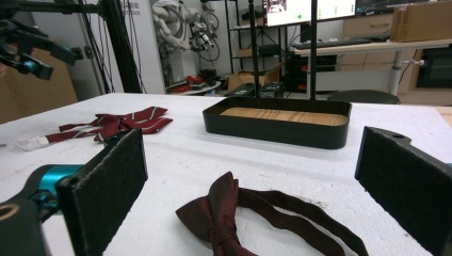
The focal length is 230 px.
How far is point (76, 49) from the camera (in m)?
2.050
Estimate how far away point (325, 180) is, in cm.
21.4
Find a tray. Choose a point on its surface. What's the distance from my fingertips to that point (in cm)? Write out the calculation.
Where the fingertips would meet: pixel (244, 141), depth ~ 11.2 cm
Tray: pixel (277, 132), depth ~ 29.0 cm
Forward = object depth - fingertip depth = 29.0 - 11.2 = 17.8 cm
Right of the fingertips ~ 5.6 cm
Down from the fingertips ~ 0.0 cm
Distance = sqrt(forward**2 + right**2 + down**2) = sqrt(17.8**2 + 5.6**2 + 0.0**2) = 18.7 cm
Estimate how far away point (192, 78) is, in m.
3.076
